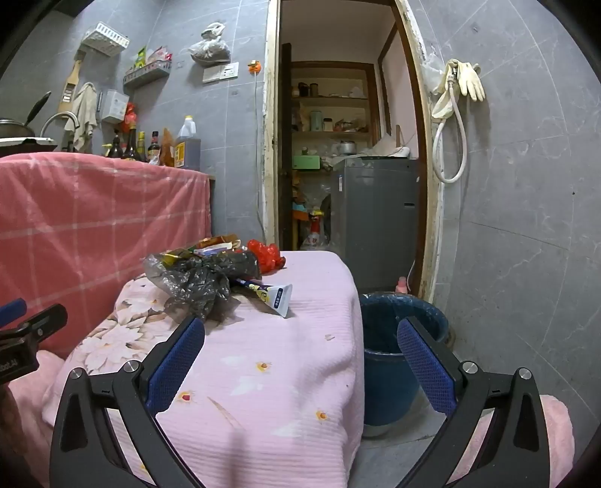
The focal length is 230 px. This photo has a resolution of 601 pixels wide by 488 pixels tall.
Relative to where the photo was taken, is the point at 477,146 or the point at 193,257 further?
the point at 477,146

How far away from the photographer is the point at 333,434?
14.6cm

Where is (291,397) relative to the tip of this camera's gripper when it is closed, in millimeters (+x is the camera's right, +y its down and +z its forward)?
(-7, 87, 36)

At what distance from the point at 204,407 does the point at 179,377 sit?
10.1cm

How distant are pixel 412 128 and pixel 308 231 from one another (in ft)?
3.727

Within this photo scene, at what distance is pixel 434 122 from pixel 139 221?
1.033 m

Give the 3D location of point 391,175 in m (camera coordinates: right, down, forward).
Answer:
(0.535, -0.426, 1.195)

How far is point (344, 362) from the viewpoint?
24.6cm

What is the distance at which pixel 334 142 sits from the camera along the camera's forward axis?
6.605 feet

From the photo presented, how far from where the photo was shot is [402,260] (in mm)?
1291

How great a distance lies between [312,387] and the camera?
190mm

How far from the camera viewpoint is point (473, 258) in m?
0.734

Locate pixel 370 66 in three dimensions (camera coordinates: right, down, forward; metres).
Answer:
(0.731, -1.860, 1.695)

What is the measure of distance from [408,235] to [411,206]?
177 millimetres

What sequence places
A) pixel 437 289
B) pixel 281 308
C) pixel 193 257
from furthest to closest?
pixel 437 289
pixel 193 257
pixel 281 308

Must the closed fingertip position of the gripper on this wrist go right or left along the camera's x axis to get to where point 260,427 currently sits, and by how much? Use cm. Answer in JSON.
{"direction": "left", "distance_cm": 2.9}

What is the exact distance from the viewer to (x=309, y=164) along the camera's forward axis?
1.912m

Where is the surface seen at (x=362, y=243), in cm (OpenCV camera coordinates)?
(36.4, -3.8, 128.0)

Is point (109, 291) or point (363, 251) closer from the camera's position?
point (109, 291)

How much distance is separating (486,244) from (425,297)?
1.332 ft

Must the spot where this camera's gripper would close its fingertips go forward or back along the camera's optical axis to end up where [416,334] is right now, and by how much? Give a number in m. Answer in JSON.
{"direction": "back", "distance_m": 0.041}

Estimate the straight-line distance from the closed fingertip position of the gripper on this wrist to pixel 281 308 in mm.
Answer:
177

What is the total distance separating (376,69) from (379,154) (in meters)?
1.049

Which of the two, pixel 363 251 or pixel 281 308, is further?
pixel 363 251

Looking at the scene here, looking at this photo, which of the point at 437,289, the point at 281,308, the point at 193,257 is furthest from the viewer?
the point at 437,289

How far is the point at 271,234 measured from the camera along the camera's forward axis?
93.2 cm

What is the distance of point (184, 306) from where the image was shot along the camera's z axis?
246 millimetres
